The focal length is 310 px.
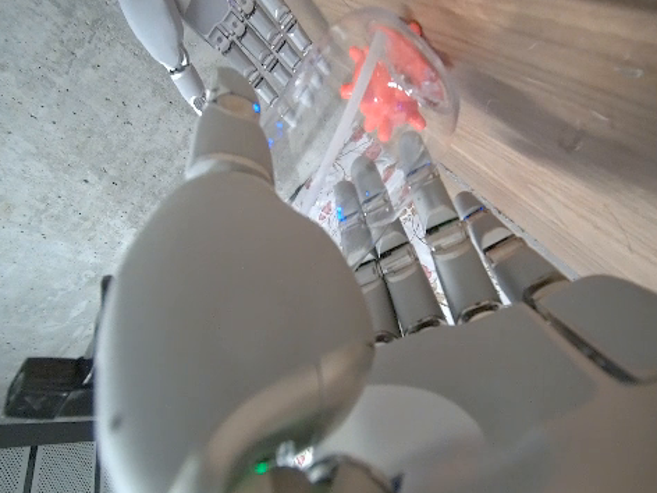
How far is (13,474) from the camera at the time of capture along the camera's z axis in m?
1.161

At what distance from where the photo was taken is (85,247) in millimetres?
945

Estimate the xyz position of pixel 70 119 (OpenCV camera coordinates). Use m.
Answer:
(-0.567, -0.258, 0.757)

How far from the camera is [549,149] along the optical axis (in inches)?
5.95

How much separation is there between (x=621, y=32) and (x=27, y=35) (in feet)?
3.020

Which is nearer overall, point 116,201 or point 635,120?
point 635,120

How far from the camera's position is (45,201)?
0.839 meters

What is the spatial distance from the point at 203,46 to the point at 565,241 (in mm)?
825

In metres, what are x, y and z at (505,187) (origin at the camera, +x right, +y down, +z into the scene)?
(0.146, -0.044, 0.241)

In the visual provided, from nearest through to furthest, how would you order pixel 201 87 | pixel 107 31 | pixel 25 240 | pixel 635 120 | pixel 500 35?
pixel 635 120 < pixel 500 35 < pixel 201 87 < pixel 107 31 < pixel 25 240

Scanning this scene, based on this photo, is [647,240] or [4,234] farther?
[4,234]

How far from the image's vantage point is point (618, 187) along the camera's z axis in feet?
0.414

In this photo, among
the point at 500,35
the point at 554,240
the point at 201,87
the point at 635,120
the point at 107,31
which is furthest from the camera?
the point at 107,31

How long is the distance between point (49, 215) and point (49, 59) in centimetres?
35.5

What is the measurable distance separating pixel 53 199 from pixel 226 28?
784mm

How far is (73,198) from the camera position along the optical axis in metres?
0.857

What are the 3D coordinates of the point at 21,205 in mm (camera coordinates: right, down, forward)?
(-730, -89, 828)

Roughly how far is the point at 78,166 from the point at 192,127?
0.274 metres

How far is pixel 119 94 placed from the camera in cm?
76.1

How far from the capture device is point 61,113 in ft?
2.449

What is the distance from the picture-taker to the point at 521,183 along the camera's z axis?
211mm

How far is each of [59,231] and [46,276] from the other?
152 millimetres

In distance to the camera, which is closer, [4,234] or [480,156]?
[480,156]
